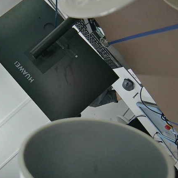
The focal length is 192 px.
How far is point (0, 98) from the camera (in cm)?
247.1
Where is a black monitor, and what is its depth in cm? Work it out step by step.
Pixel: (48, 69)
Endpoints: (7, 11), (89, 104)
Size in the image = sqrt((89 - 7)^2 + (104 - 11)^2) = 124 px
Physical size: about 52.8 cm
Depth = focal length * physical size / size in the image = 192 * 52.8 / 124 = 81.8 cm
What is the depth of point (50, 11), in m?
0.811
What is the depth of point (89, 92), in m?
0.742
